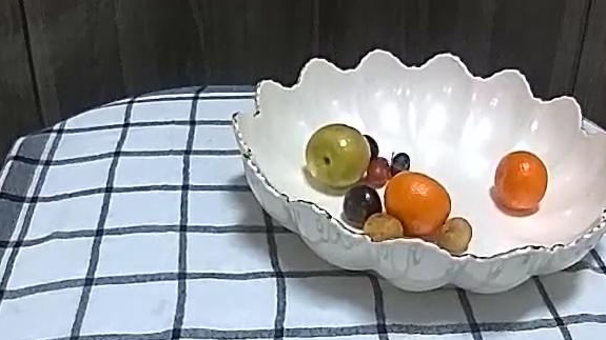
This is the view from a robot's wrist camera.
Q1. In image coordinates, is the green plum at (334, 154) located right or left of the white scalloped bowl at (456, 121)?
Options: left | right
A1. left

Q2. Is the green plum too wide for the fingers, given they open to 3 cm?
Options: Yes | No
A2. Yes

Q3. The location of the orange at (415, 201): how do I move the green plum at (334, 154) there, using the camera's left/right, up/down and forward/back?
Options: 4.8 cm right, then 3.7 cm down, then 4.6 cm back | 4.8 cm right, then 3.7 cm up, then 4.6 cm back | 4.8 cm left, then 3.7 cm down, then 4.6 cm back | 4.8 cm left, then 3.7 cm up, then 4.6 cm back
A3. 4.8 cm right, then 3.7 cm down, then 4.6 cm back

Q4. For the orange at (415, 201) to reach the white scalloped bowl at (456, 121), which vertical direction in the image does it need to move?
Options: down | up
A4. up

